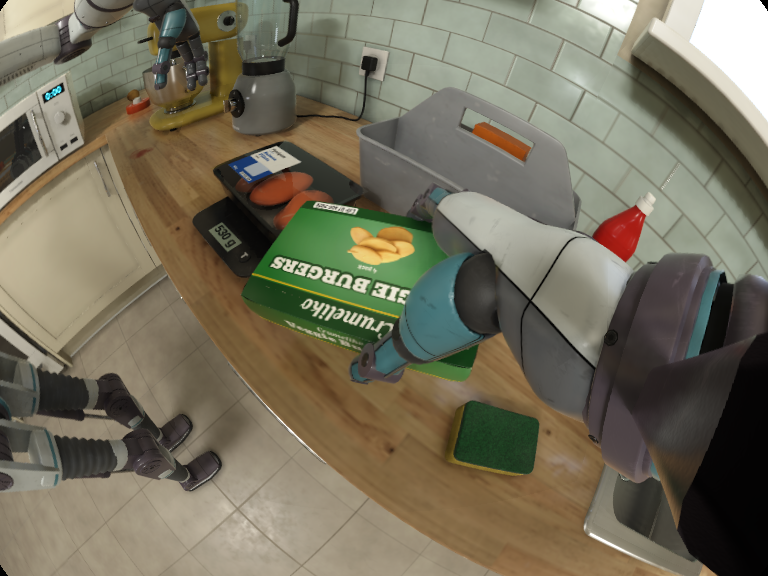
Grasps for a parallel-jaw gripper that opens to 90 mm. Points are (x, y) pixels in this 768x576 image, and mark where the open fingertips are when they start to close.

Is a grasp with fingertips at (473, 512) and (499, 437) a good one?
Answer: No

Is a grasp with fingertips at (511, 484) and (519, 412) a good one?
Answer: Yes

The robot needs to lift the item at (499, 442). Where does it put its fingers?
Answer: [[481, 480], [491, 403]]

